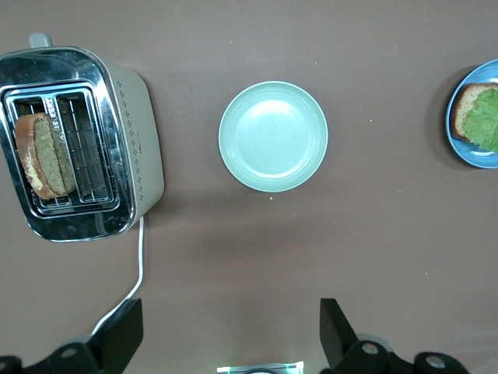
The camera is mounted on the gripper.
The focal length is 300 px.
Seen from the camera, the blue plate at (274, 132) lies at a depth of 56 cm.
Seen from the camera, the toaster lies at a depth of 37 cm.
The blue plate at (274, 132) measures 20 cm across.
